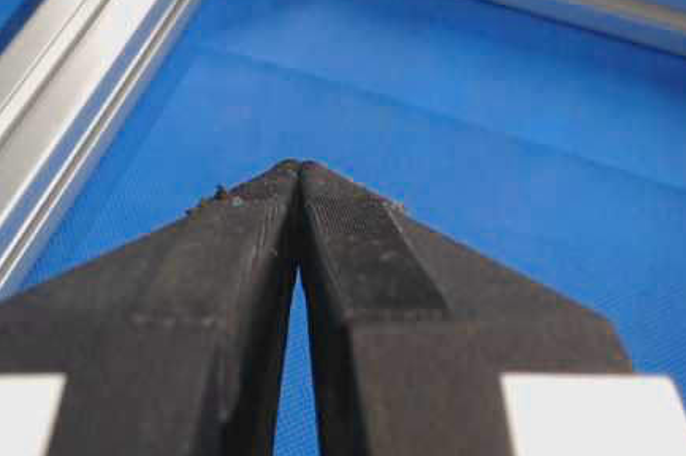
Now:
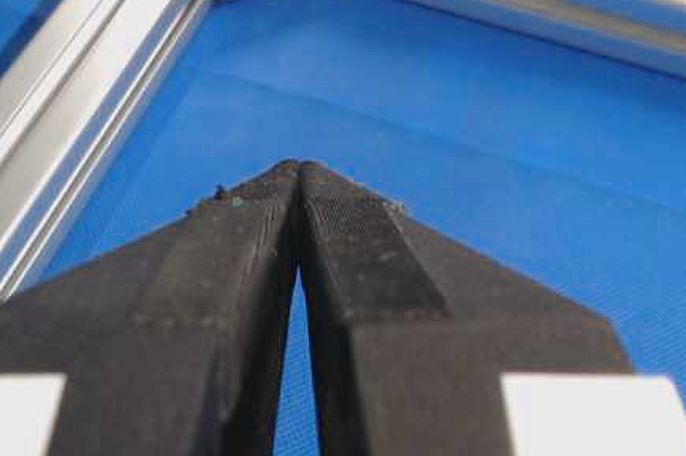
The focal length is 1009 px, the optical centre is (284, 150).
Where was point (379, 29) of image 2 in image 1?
[381, 6]
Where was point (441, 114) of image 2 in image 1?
[442, 92]
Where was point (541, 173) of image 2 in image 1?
[542, 150]
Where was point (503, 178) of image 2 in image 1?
[504, 155]
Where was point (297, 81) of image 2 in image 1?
[298, 58]
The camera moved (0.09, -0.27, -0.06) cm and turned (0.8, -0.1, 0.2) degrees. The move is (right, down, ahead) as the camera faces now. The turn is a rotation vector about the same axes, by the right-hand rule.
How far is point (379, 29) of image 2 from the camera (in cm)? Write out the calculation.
Match in image 1: (381, 6)
Lens distortion: small
Without the rotation = (381, 6) rotated by (-0.8, 0.1, -0.2) degrees = (382, 20)
Shift in y = 20 - 29 = -9 px, too small to triangulate
Depth by eye ≈ 34.1 cm
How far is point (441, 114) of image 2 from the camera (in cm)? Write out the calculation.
Match in image 1: (442, 92)
Lens distortion: small
Without the rotation = (442, 92) rotated by (-0.8, 0.1, -0.2) degrees = (444, 106)
Shift in y = 106 - 114 = -8 px, too small to triangulate
Depth by eye ≈ 31.5 cm
